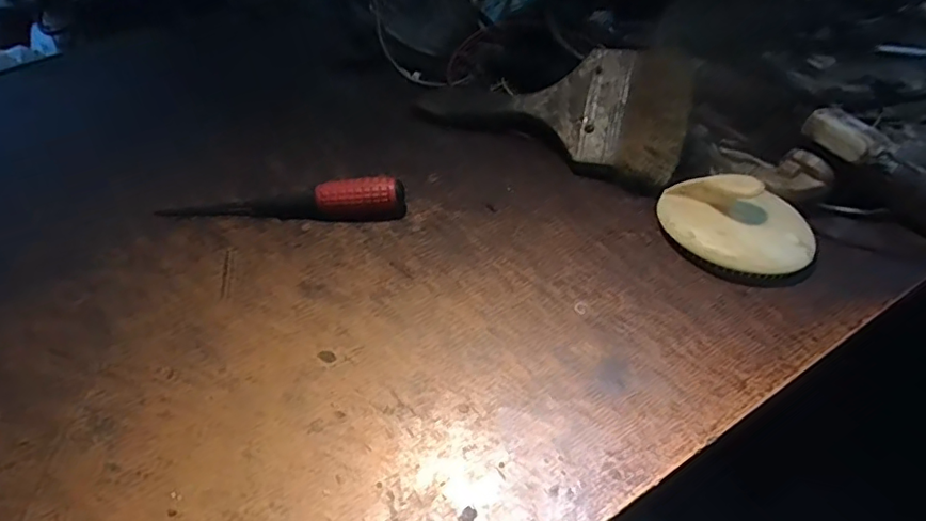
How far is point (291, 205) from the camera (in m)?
0.40
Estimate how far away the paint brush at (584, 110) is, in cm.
45.1
